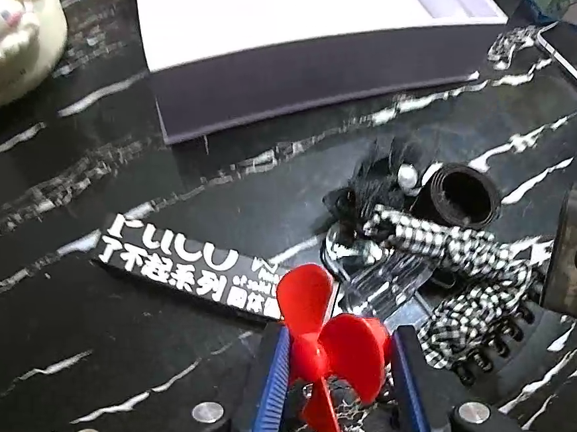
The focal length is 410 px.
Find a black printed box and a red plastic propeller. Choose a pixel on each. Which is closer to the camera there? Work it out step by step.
Black printed box: at (186, 263), depth ≈ 17.4 cm
Red plastic propeller: at (332, 339), depth ≈ 11.1 cm
Depths: 11.1 < 17.4
Closer: red plastic propeller
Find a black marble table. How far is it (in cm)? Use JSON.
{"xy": [40, 313], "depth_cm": 16.8}
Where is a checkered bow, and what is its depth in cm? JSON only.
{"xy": [486, 303], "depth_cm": 18.9}
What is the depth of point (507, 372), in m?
0.199
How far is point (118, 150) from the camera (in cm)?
21.0
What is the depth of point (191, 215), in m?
0.203
